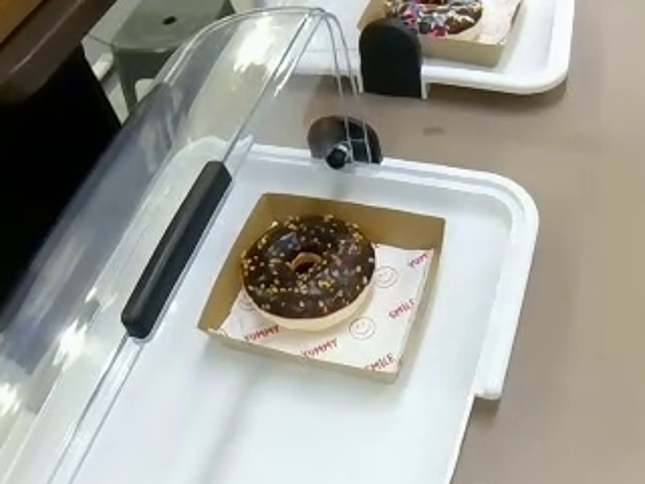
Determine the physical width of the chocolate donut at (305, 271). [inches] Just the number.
3.6
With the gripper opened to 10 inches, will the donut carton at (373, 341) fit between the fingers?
yep
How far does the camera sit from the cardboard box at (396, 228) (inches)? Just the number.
20.2
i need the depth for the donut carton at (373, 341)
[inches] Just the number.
18.9
